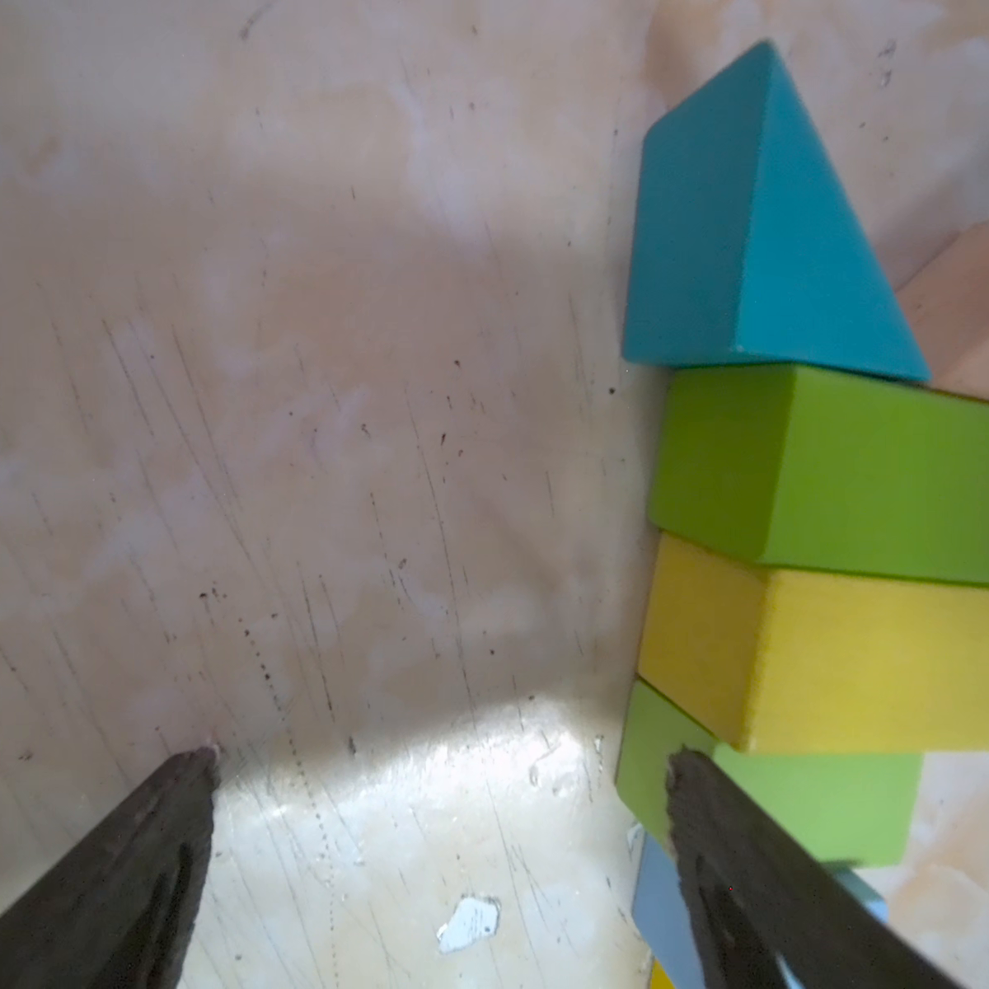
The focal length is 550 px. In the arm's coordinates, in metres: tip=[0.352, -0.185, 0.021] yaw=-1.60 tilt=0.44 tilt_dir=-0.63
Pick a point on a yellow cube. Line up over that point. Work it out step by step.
Yellow cube: at (806, 661)
Where the gripper would land: (415, 751)
Gap right in the picture ≈ 0.058 m
Gap up in the picture ≈ 0.022 m
Picture right, in the arm's axes = (cos(yaw), sin(yaw)) = (cos(-1.60), sin(-1.60)) = (-0.029, -1.000)
Picture up, in the arm's axes = (-sin(yaw), cos(yaw)) = (1.000, -0.029)
Move = gap right × picture right + gap up × picture up = 0.058 × (-0.029, -1.000) + 0.022 × (1.000, -0.029) = (0.020, -0.059) m
Goal = tip + move = (0.352, -0.185) + (0.020, -0.059) = (0.372, -0.244) m
Distance to move = √(0.020² + (-0.059)²) = 0.062 m
Lined up to begin with (within 0.02 m)? 0.062 ≥ 0.02, so no
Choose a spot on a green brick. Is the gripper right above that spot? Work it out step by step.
Green brick: at (817, 468)
Where the gripper would land: (415, 751)
Gap right in the picture ≈ 0.058 m
Gap up in the picture ≈ 0.052 m
Picture right, in the arm's axes = (cos(yaw), sin(yaw)) = (cos(-1.60), sin(-1.60)) = (-0.029, -1.000)
Picture up, in the arm's axes = (-sin(yaw), cos(yaw)) = (1.000, -0.029)
Move = gap right × picture right + gap up × picture up = 0.058 × (-0.029, -1.000) + 0.052 × (1.000, -0.029) = (0.050, -0.060) m
Goal = tip + move = (0.352, -0.185) + (0.050, -0.060) = (0.402, -0.245) m
Distance to move = √(0.050² + (-0.060)²) = 0.078 m
Lined up (within 0.02 m)? 0.078 ≥ 0.02, so no
